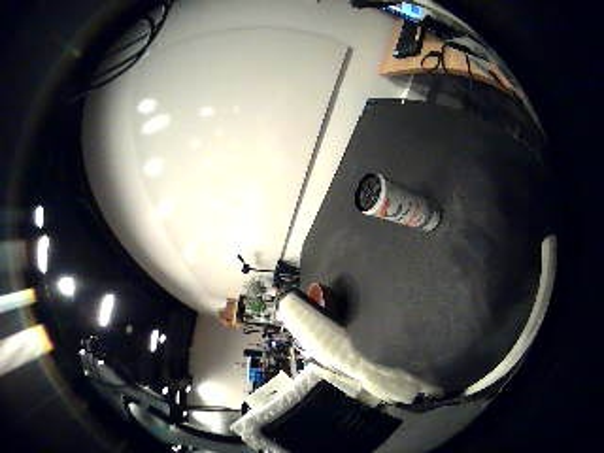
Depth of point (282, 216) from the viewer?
1068 millimetres.
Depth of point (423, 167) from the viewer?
237 millimetres.
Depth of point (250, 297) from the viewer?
1653 millimetres.
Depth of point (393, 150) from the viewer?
340 millimetres.
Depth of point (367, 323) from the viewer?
306 millimetres.
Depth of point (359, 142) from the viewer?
552 millimetres.
